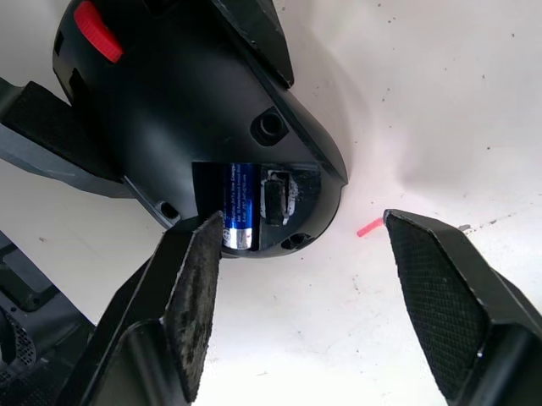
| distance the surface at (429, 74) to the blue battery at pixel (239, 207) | 3.0 inches |
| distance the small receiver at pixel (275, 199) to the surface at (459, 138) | 2.6 inches |
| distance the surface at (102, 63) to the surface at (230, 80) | 1.6 inches |
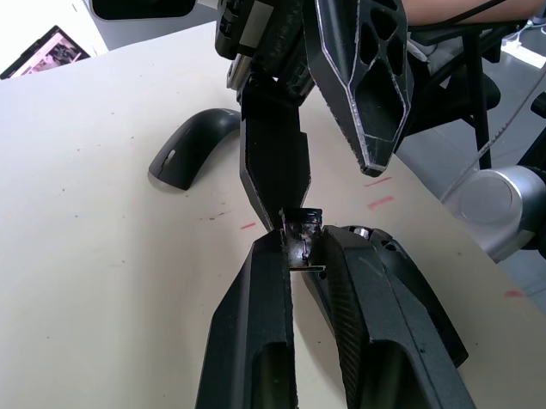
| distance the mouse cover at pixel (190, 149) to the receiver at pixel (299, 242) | 8.8 inches |
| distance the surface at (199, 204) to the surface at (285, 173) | 6.6 inches |
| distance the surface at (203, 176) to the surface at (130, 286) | 4.6 inches |
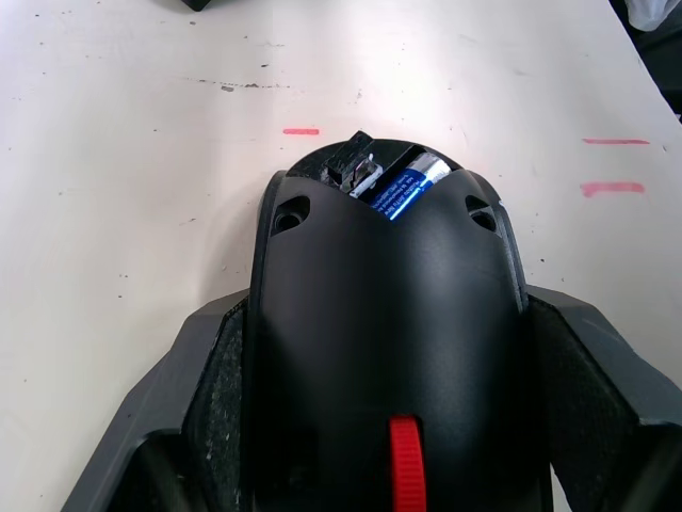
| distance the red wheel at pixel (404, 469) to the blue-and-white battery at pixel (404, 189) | 2.3 inches |
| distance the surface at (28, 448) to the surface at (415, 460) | 3.5 inches |
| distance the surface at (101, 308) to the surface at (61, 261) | 0.8 inches |
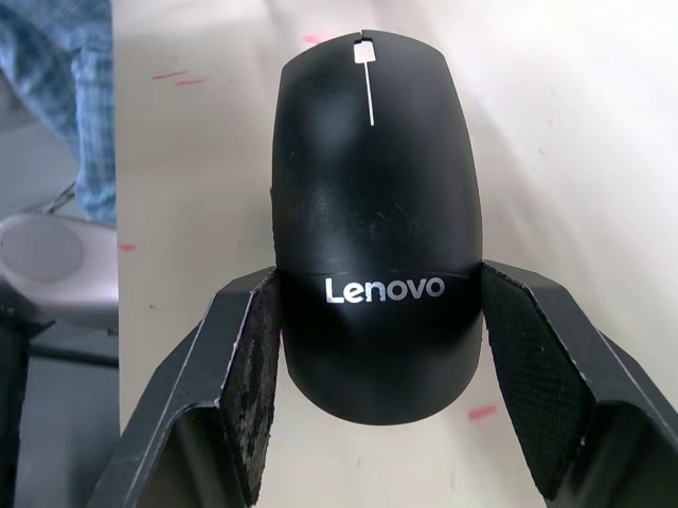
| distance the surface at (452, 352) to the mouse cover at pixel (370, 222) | 1.4 inches |
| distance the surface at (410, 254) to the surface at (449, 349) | 0.9 inches |
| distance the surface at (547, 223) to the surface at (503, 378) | 5.3 inches |
